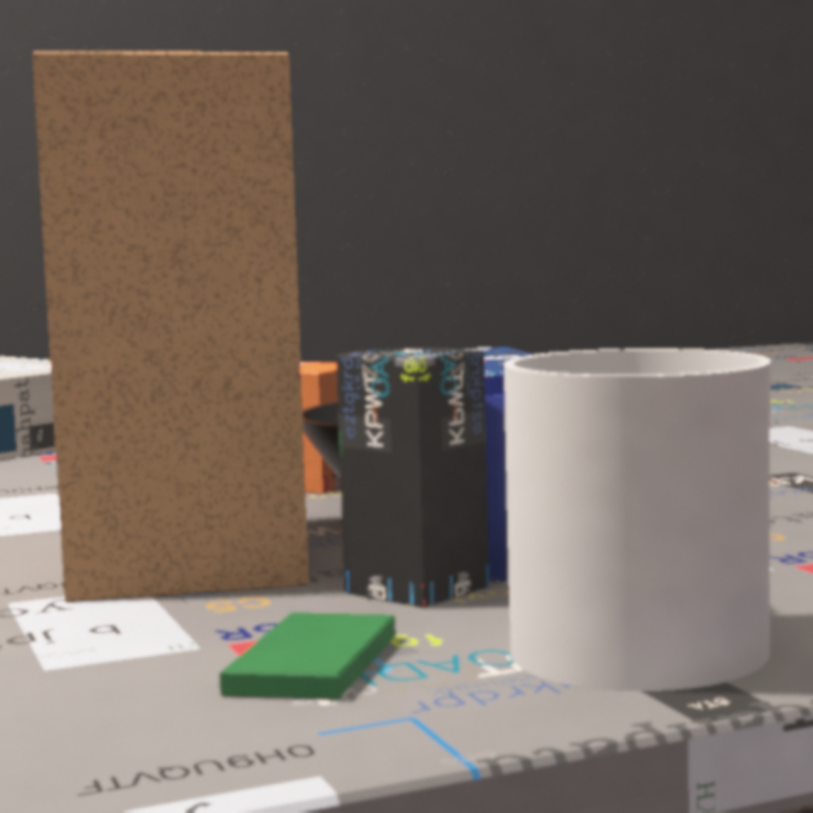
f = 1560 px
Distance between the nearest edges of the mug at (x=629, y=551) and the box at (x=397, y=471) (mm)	38 mm
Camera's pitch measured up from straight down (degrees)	83 degrees
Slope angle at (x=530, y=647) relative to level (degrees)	90 degrees
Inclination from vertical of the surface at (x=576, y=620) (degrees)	0 degrees
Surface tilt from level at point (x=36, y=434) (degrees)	90 degrees
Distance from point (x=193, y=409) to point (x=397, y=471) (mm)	81 mm
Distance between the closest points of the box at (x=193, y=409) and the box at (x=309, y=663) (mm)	67 mm
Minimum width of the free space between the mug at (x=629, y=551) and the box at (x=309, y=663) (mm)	40 mm
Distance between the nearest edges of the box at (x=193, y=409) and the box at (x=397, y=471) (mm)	20 mm
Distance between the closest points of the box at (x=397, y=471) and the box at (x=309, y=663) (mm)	37 mm
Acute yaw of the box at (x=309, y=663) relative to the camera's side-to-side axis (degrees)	76 degrees
